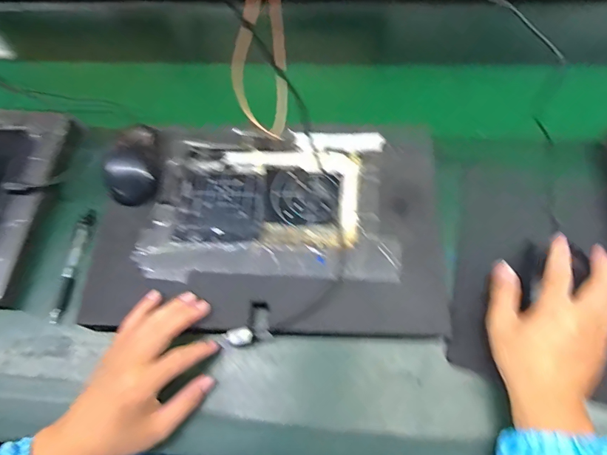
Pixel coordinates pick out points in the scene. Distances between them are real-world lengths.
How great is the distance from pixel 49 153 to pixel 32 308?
19.1 cm

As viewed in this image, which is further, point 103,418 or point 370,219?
point 370,219

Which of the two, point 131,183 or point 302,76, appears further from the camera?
point 302,76

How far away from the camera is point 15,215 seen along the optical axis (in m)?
0.481

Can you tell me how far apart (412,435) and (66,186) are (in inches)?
18.81

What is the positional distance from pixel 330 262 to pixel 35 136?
402 millimetres

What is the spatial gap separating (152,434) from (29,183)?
0.323m

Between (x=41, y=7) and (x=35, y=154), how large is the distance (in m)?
0.370

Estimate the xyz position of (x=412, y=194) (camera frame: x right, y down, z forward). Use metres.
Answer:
(0.125, -0.038, 0.478)

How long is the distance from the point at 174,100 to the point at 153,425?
453mm

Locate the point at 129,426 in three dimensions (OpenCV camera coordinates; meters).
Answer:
(-0.153, 0.175, 0.368)

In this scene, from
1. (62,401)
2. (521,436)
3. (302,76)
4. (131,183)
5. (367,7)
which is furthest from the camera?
(367,7)

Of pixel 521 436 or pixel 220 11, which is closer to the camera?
pixel 521 436

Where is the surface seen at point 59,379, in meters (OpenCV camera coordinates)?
(-0.252, 0.157, 0.432)

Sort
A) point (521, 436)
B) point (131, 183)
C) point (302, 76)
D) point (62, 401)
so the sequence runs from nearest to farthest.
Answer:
point (521, 436) → point (62, 401) → point (131, 183) → point (302, 76)

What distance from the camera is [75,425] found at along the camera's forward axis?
0.371 metres

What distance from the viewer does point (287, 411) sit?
44.1 cm

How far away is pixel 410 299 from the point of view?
1.401 ft

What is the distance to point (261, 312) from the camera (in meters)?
0.431

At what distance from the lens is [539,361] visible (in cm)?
38.8

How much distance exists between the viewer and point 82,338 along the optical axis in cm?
45.0

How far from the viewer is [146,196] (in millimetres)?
492

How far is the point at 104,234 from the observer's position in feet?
1.592
